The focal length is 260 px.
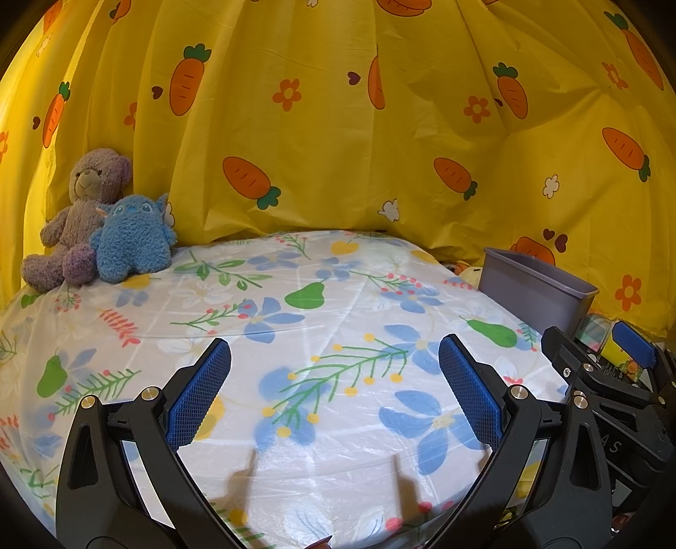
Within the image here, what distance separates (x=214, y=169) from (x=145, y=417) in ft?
1.83

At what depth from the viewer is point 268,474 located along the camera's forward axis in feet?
0.46

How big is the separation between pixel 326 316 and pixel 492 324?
253 mm

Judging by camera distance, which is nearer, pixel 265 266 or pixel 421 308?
pixel 421 308

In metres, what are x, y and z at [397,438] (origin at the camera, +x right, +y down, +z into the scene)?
(0.053, 0.142, 0.178)

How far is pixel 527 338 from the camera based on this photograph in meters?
0.30

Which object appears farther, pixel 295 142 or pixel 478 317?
pixel 295 142

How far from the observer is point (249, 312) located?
0.34 m

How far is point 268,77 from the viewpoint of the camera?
466 mm

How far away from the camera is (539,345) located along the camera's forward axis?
27.8cm

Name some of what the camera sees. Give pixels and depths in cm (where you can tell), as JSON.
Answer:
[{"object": "yellow curtain", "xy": [338, 127], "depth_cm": 48.5}, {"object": "blue plush monster", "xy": [130, 236], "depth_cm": 37.6}, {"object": "table", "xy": [321, 321], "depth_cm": 33.5}, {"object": "purple teddy bear", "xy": [80, 211]}]

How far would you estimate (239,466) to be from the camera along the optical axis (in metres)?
0.14

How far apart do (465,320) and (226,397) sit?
13.12 inches

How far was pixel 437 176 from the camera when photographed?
65.0 centimetres

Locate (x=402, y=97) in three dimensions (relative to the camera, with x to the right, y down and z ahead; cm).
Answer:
(17.9, -45.5, 55.2)

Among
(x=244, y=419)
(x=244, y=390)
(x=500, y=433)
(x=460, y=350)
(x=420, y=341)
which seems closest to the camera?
(x=500, y=433)

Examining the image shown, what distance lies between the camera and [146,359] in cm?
22.4

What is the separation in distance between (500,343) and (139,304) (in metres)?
0.54
